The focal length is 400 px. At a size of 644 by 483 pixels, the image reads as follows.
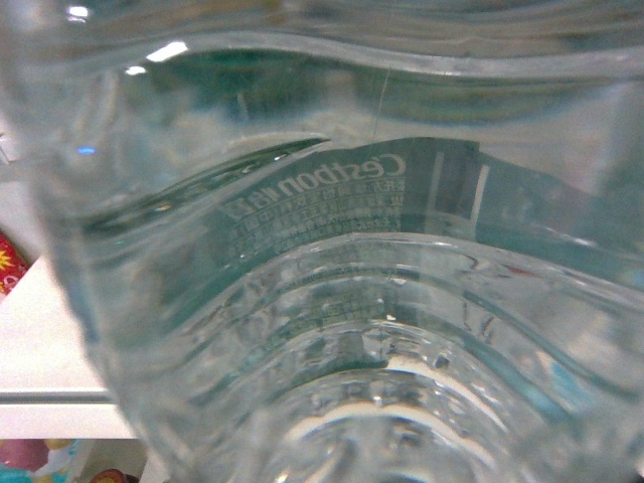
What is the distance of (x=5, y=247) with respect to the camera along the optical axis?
623 mm

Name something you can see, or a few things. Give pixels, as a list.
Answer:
- water [342, 302]

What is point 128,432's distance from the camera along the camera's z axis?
0.259 m

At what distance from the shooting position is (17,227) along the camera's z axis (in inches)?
24.01

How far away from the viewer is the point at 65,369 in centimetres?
27.4
